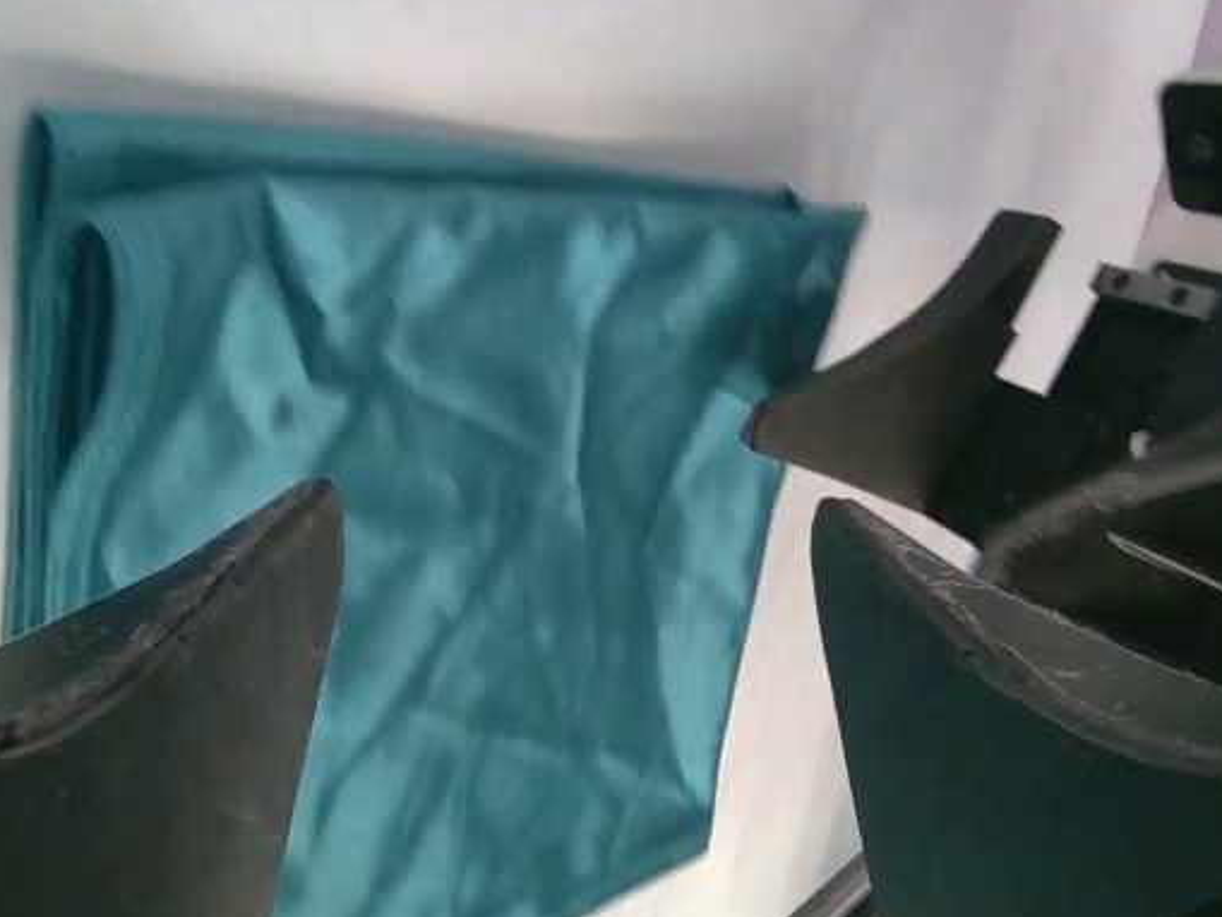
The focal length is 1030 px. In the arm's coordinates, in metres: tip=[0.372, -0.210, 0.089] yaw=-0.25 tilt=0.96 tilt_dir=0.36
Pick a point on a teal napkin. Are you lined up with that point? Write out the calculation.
Teal napkin: at (478, 332)
Spot straight below the gripper: (266, 392)
Gap right in the picture ≈ 0.055 m
Gap up in the picture ≈ -0.002 m
Picture right, in the arm's axes = (cos(yaw), sin(yaw)) = (cos(-0.25), sin(-0.25)) = (0.969, -0.247)
Picture up, in the arm's axes = (-sin(yaw), cos(yaw)) = (0.247, 0.969)
Move = gap right × picture right + gap up × picture up = 0.055 × (0.969, -0.247) + (-0.002) × (0.247, 0.969) = (0.053, -0.016) m
New position = tip + move = (0.372, -0.210) + (0.053, -0.016) = (0.425, -0.226) m
Distance to move = √(0.053² + (-0.016)²) = 0.055 m
Lined up (within 0.02 m)? 0.055 ≥ 0.02, so no
